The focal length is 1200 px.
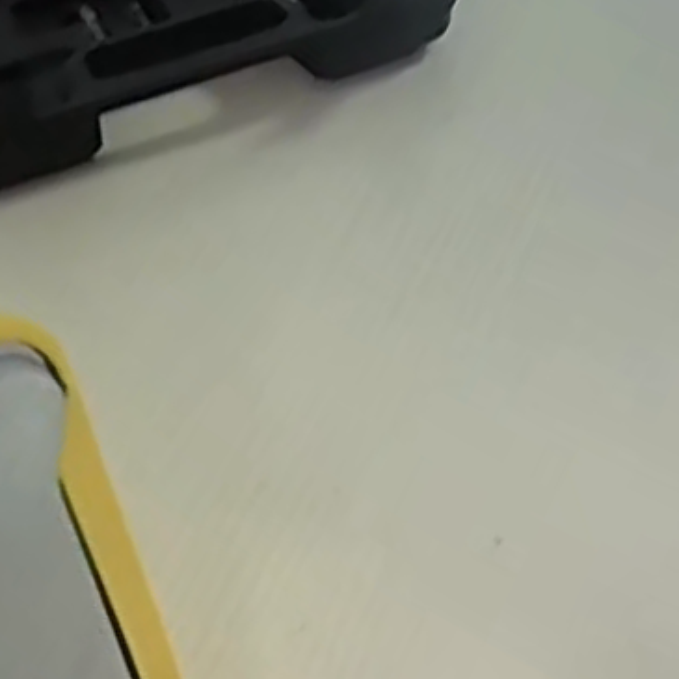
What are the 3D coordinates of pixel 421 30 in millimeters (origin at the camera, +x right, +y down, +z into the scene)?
(32, -120, 463)

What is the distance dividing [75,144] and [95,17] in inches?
3.63

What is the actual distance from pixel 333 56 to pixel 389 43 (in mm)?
30

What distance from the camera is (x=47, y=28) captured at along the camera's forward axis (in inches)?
19.27

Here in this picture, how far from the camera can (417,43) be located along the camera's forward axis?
0.467m

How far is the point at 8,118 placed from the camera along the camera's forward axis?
16.31 inches

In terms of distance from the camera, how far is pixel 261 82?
18.15 inches

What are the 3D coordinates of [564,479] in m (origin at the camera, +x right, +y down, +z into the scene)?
(0.104, 0.064, 0.558)

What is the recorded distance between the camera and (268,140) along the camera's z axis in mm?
470

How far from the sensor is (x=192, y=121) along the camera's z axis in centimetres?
46.7

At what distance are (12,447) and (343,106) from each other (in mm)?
347

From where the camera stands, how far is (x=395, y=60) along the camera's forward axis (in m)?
0.467

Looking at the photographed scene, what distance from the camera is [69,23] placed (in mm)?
492

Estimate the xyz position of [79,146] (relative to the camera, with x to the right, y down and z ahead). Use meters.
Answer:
(-0.094, -0.070, 0.430)

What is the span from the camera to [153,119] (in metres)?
0.469

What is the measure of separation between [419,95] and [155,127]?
0.105m

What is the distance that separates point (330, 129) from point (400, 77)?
3.4 cm
